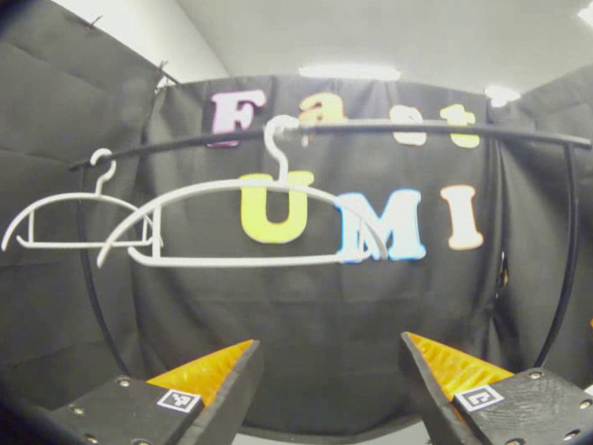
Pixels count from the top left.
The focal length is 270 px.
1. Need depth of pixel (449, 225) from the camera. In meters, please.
1.022 m from the camera.
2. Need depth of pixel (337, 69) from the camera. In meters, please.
2.568 m from the camera.
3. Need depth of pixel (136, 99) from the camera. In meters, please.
1.038 m from the camera.
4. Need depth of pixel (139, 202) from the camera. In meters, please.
1.060 m from the camera.
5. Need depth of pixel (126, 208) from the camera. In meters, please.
1.039 m from the camera.
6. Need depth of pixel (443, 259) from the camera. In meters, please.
1.008 m from the camera.
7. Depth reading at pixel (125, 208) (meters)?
Pixel (125, 208) sits about 1.036 m away.
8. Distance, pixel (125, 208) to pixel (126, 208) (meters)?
0.006 m or so.
